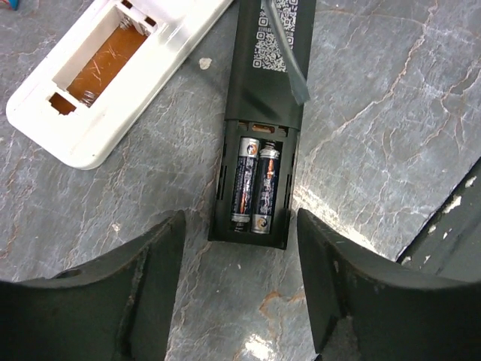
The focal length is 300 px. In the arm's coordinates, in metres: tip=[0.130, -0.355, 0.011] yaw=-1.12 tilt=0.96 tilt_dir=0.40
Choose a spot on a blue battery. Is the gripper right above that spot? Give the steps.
Blue battery: pixel (269, 162)
Where the gripper would land: (240, 219)
Error right in the image ~ 0.015 m
Error up in the image ~ 0.028 m
Image right, in the arm's axes = (cos(yaw), sin(yaw)) = (cos(-1.12), sin(-1.12)) = (0.436, -0.900)
Image up, in the arm's axes = (-sin(yaw), cos(yaw)) = (0.900, 0.436)
Move = error right * image right + error up * image up = 0.015 * (0.436, -0.900) + 0.028 * (0.900, 0.436) = (0.032, -0.001) m
Target = tip + move = (0.130, -0.355) + (0.032, -0.001) = (0.162, -0.356) m
Length of the move = sqrt(0.032**2 + (-0.001)**2) = 0.032 m
Lined up (within 0.02 m)? 0.032 >= 0.02, so no
